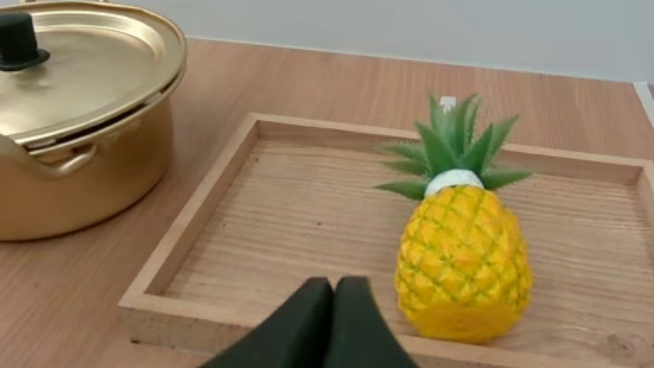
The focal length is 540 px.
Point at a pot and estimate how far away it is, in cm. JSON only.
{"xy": [62, 85], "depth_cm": 27.5}
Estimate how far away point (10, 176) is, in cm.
24.4
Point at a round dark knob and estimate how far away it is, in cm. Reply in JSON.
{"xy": [11, 31], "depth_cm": 27.4}
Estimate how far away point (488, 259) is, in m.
0.21
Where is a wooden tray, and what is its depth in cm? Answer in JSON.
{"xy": [619, 336], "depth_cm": 24.6}
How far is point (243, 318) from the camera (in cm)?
22.8
